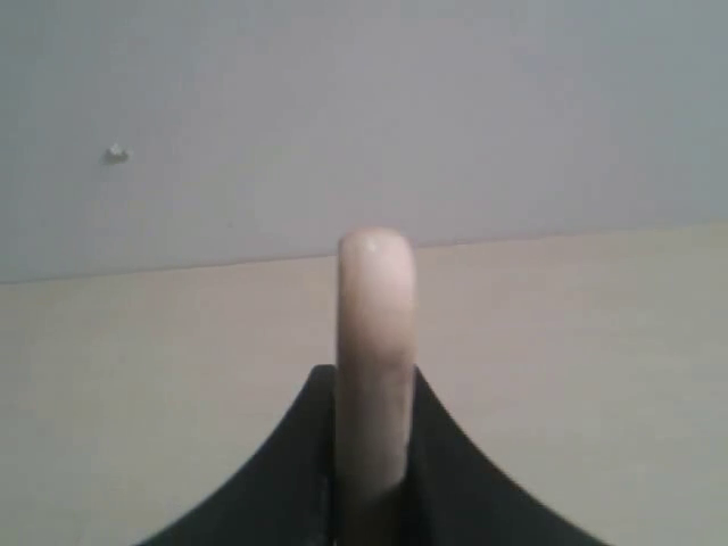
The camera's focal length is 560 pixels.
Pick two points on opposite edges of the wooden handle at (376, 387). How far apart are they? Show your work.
Actual size ≈ 1.2 cm
Edges: (335, 386), (412, 388)
Size in the image = √((412 − 335)² + (388 − 386)²) = 77 px
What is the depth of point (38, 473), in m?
0.358
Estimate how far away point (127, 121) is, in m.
0.491
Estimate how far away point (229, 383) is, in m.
0.397
